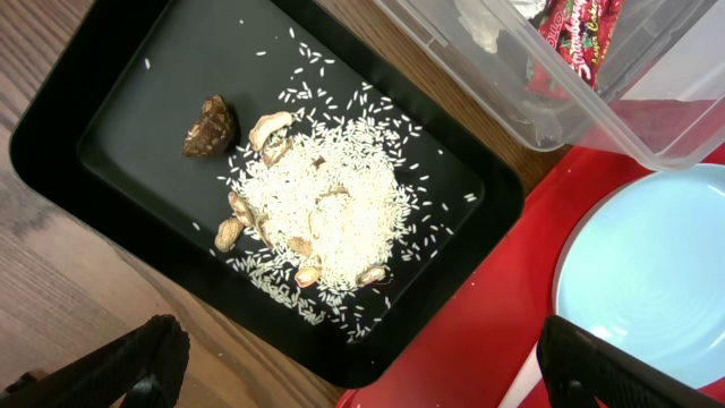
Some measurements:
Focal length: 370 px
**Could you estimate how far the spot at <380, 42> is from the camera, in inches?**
9.7 in

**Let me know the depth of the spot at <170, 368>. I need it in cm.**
8.8 cm

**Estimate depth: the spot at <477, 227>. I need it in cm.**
26.3 cm

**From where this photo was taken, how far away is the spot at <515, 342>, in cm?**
29.6 cm

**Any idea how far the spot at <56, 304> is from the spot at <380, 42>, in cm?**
30.2 cm

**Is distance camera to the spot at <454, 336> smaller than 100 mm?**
no

